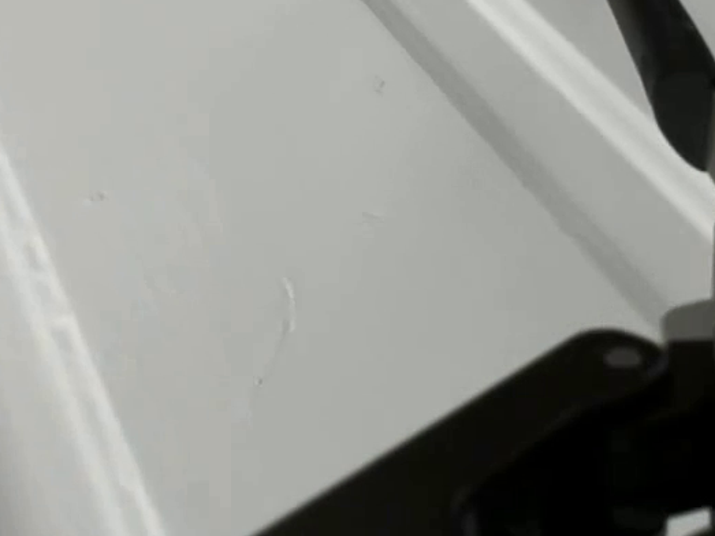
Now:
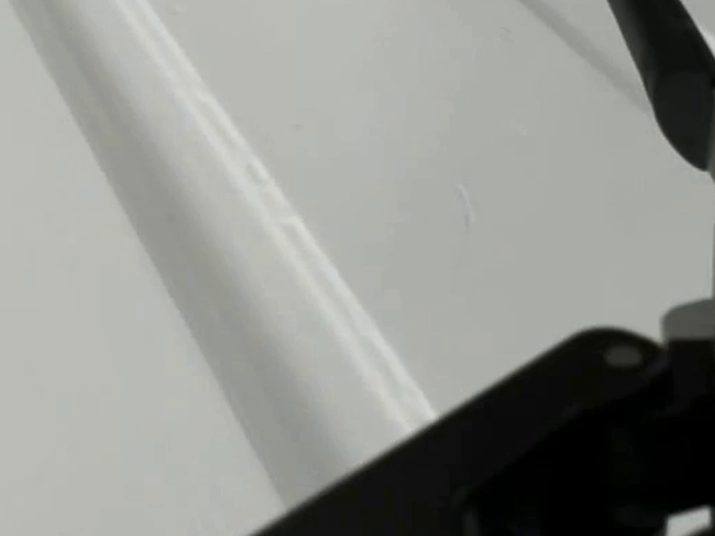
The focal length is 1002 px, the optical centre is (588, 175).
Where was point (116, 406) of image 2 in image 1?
out of view
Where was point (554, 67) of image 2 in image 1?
[430, 130]
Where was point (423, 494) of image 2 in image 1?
on the gripper
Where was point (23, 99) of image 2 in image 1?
out of view
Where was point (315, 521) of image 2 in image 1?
on the gripper
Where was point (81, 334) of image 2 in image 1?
out of view
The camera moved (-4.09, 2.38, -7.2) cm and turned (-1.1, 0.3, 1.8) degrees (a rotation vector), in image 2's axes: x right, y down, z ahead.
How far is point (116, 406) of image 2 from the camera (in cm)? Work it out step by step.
In image 1: out of view, so can't triangulate
Estimated depth ≈ 29.8 cm
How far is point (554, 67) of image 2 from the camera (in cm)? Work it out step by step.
In image 1: (430, 130)
Lens distortion: small
Without the rotation = (430, 130) rotated by (1.1, -0.3, -1.8) degrees = (423, 116)
Shift in x = 423 − 554 = -131 px
Pixels from centre = 423 − 588 = -165 px
Depth = (focal length × move right − pixels from centre × move ahead) ÷ shift = (1002 × (-4.09) − (-165) × (-7.2)) ÷ (-131) = (-4098.18 − 1188) ÷ (-131) = -5286.18 ÷ (-131) = 40.4 cm
